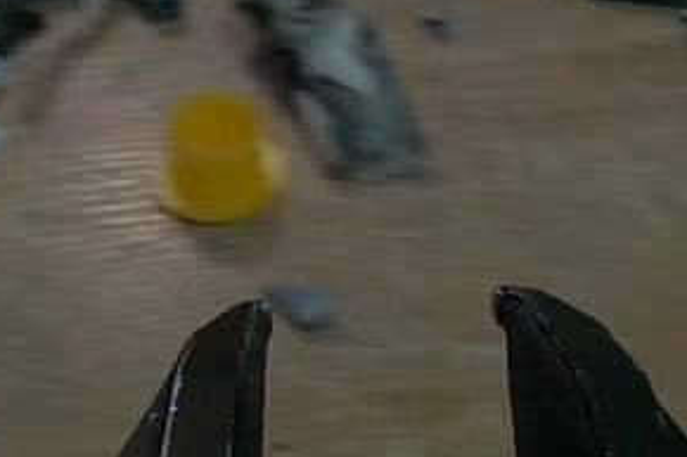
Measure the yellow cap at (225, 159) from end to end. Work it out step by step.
Real size ≈ 3.0 cm
Opposite edges: (225, 93), (225, 226)
Apparent size = 226 - 93 = 133 px
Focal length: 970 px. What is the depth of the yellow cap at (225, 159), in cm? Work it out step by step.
Depth = focal length × real size / apparent size = 970 × 3.0 / 133 = 21.9 cm
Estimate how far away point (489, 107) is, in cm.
24.7
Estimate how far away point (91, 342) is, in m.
0.198
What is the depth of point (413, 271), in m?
0.210
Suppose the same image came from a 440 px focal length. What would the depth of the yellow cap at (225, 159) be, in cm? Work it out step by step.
Depth = focal length × real size / apparent size = 440 × 3.0 / 133 = 9.9 cm
